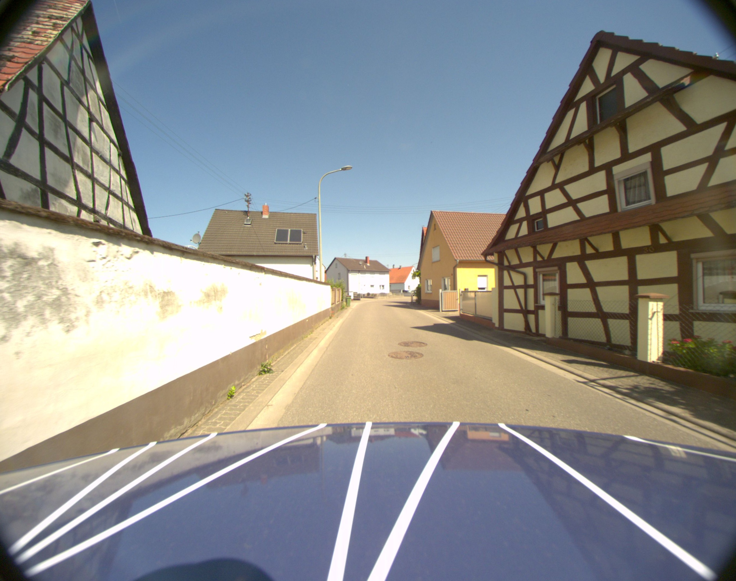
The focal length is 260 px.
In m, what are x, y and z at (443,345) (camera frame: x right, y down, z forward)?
(2.31, 1.62, 8.05)

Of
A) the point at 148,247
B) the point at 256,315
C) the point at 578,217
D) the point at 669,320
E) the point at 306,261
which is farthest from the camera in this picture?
the point at 306,261

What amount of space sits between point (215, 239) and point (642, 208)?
25492mm

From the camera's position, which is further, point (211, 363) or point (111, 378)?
point (211, 363)

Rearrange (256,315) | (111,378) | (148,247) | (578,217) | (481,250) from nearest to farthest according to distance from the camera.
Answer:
1. (111,378)
2. (256,315)
3. (578,217)
4. (148,247)
5. (481,250)

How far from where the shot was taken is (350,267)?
5683 cm

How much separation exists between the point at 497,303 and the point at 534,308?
1530 millimetres

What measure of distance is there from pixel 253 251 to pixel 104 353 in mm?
20812

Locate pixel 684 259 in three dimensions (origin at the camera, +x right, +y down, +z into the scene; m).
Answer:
(6.10, -0.65, 5.01)

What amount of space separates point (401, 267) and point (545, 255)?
71.1 metres

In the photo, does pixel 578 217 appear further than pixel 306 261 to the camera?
No

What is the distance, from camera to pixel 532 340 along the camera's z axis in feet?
26.5

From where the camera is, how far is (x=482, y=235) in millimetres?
20221

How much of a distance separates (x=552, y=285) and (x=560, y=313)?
0.96 m

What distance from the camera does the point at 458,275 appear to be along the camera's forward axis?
714 inches

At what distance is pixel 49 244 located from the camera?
1529mm

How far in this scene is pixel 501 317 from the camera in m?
9.30

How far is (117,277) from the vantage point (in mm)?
1997

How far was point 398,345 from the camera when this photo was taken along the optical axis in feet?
26.3

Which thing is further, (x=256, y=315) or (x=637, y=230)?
(x=637, y=230)

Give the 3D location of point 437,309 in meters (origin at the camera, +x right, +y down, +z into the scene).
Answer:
(5.67, 1.34, 21.45)

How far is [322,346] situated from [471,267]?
550 inches

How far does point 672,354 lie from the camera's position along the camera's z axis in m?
4.35
